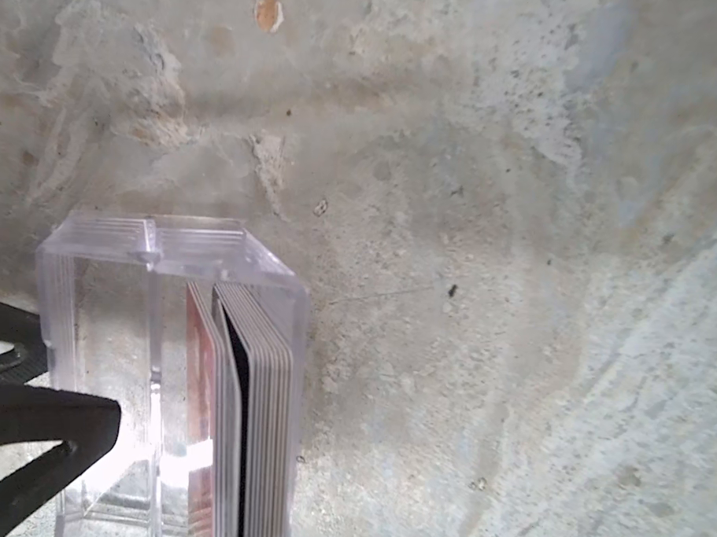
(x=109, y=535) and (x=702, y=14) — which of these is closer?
(x=702, y=14)

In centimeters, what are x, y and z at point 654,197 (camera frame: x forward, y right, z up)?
(16.6, 7.6, 1.7)

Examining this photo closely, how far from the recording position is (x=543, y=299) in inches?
6.71

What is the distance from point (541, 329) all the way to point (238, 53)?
11.7cm

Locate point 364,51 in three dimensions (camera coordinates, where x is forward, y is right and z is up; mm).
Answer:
(155, -1, 57)

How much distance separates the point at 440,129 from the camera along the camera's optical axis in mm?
160

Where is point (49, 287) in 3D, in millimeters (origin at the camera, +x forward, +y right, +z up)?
(155, -101, -6)

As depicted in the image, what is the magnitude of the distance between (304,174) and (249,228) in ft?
0.075

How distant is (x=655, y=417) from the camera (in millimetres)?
178

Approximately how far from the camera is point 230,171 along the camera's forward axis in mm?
159

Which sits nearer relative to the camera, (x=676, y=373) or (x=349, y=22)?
(x=349, y=22)

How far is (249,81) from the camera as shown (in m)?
0.155

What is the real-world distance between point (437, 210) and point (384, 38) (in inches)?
1.88

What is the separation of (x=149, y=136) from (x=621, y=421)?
0.163 metres

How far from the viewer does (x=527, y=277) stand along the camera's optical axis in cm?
16.9

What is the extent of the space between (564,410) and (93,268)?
15.3 centimetres

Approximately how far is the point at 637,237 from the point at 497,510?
87 millimetres

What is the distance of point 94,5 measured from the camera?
149 millimetres

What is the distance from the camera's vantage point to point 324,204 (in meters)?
0.162

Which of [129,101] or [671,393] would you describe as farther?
[671,393]

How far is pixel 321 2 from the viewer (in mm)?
152
